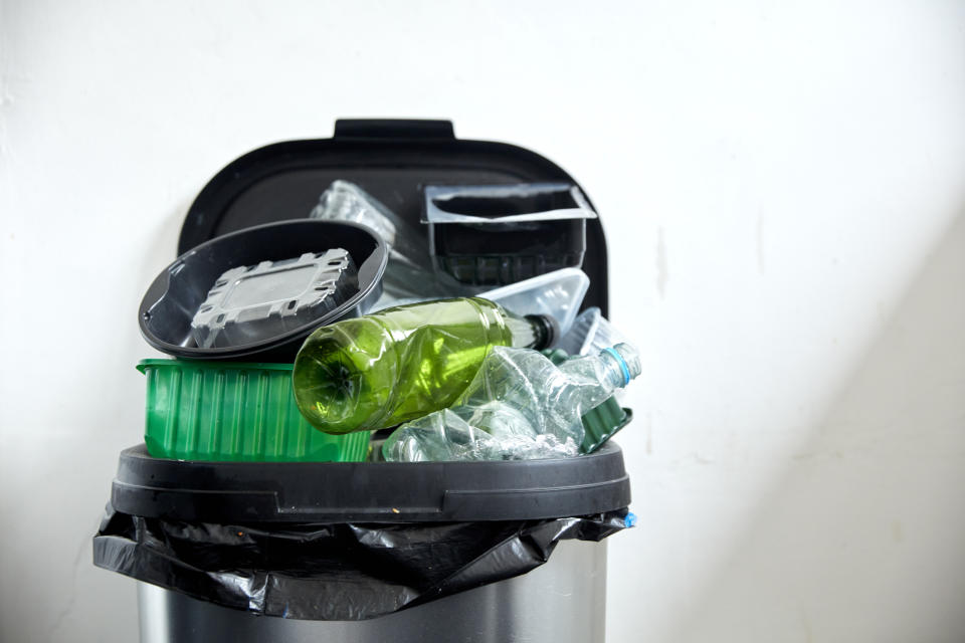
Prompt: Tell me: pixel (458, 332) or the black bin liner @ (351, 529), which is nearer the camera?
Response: black bin liner @ (351, 529)

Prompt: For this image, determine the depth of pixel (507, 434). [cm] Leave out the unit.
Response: 83.8

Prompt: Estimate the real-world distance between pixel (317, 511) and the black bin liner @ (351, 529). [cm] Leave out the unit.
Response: 3.0

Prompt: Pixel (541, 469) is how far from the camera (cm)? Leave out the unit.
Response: 78.6

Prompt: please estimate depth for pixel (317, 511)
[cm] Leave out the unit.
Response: 77.6

